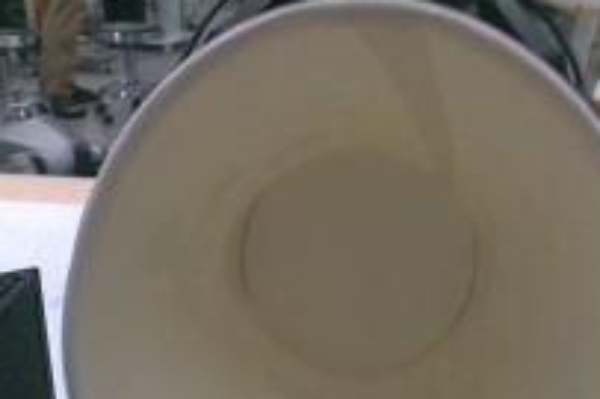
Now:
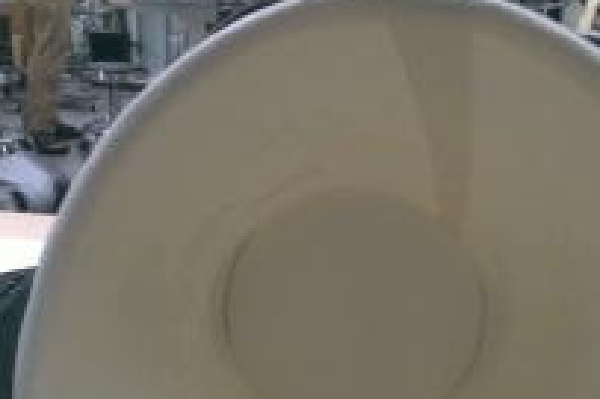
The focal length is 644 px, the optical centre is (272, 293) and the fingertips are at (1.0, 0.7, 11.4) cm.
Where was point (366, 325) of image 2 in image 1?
[376, 268]
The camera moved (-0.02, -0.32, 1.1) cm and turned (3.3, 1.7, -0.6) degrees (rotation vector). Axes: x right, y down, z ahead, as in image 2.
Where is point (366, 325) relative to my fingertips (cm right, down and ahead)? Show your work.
In image 1: (376, 268)
Lens distortion: small
Corrected for the turn = (376, 268) rotated by (-3.3, -1.7, 0.6) degrees = (356, 306)
Shift in y = 306 − 325 = -19 px
Pixels from centre = 306 − 293 = 13 px
Depth = (focal length × move down − pixels from centre × move ahead) / shift = (644 × (-0.32) − 13 × 1.1) / (-19) = (-206.08 − 14.3) / (-19) = -220.38 / (-19) = 11.6 cm
Right of the camera = (x − centre x) × depth / focal length = (366 − 272) × 11.6 / 644 = 1.7 cm
Down from the camera = (y − centre y) × depth / focal length = (325 − 293) × 11.6 / 644 = 0.6 cm
Offset = (right, down, depth) − fingertips = (1.7, 0.6, 11.6) − (1.0, 0.7, 11.4) = (0.7, -0.1, 0.2) cm
If I closed now, would that point be between the fingertips? yes
